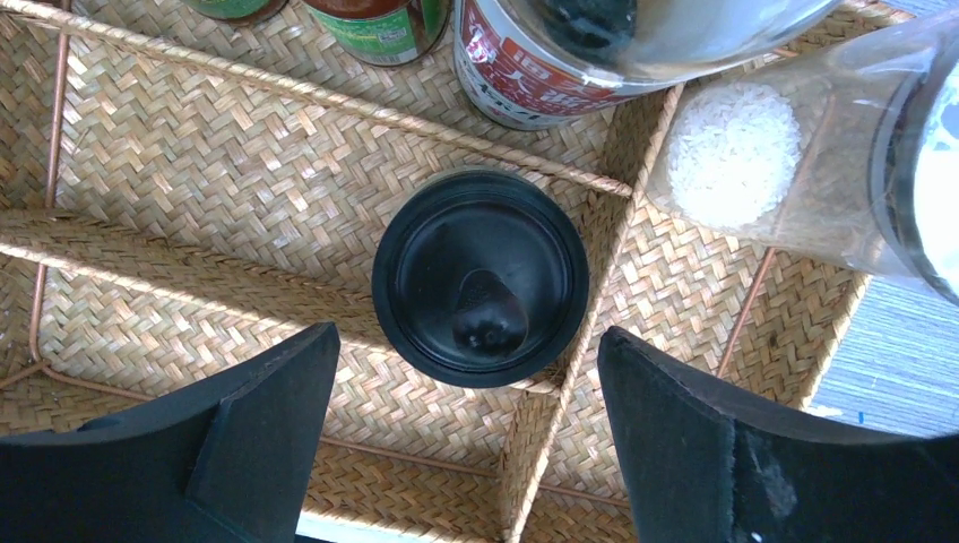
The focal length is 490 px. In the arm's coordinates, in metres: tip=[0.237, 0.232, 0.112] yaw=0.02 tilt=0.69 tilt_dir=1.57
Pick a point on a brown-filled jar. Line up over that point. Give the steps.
Brown-filled jar: at (388, 31)
Spot straight below the gripper: (463, 336)
Offset right in the picture ~ -0.025 m
Offset up in the picture ~ 0.096 m
Picture right, in the arm's axes = (cos(yaw), sin(yaw)) = (cos(0.02), sin(0.02)) = (1.000, 0.020)
Picture up, in the arm's axes = (-sin(yaw), cos(yaw)) = (-0.020, 1.000)
Move = offset right * picture right + offset up * picture up = -0.025 * (1.000, 0.020) + 0.096 * (-0.020, 1.000) = (-0.027, 0.096) m
Target = tip + move = (0.237, 0.232) + (-0.027, 0.096) = (0.210, 0.328) m
Distance to move = sqrt((-0.027)**2 + 0.096**2) = 0.100 m
Lined up already (within 0.02 m)? 0.100 >= 0.02, so no
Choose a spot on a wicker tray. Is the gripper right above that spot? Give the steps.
Wicker tray: at (241, 170)
Spot straight below the gripper: (463, 336)
Offset right in the picture ~ -0.105 m
Offset up in the picture ~ 0.053 m
Picture right, in the arm's axes = (cos(yaw), sin(yaw)) = (cos(0.02), sin(0.02)) = (1.000, 0.020)
Picture up, in the arm's axes = (-sin(yaw), cos(yaw)) = (-0.020, 1.000)
Move = offset right * picture right + offset up * picture up = -0.105 * (1.000, 0.020) + 0.053 * (-0.020, 1.000) = (-0.106, 0.051) m
Target = tip + move = (0.237, 0.232) + (-0.106, 0.051) = (0.131, 0.283) m
Distance to move = sqrt((-0.106)**2 + 0.051**2) = 0.118 m
Lined up (within 0.02 m)? 0.118 >= 0.02, so no
